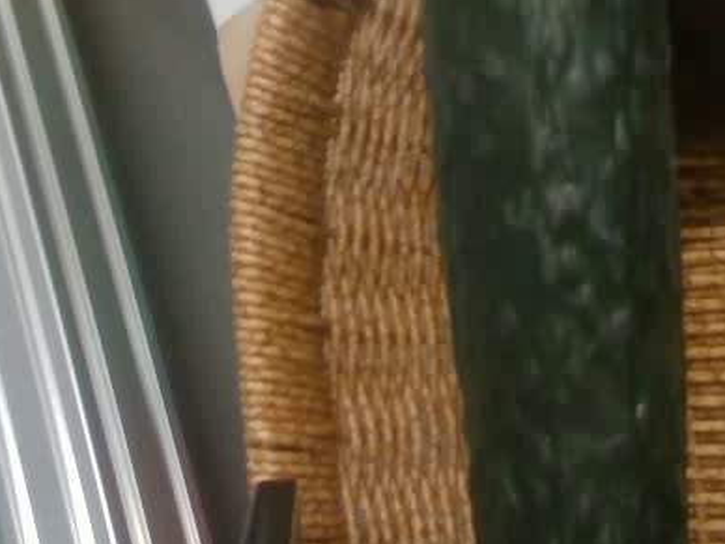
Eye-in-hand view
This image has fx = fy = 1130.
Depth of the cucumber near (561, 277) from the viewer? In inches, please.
Around 6.8 inches.

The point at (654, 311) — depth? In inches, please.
I'd say 6.8 inches.

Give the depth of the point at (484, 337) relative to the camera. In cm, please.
17.8 centimetres from the camera.

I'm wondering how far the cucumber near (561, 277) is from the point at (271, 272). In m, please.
About 0.095 metres, straight-line.

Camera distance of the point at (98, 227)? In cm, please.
Close to 48.0 centimetres.

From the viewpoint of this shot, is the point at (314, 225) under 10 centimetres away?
no

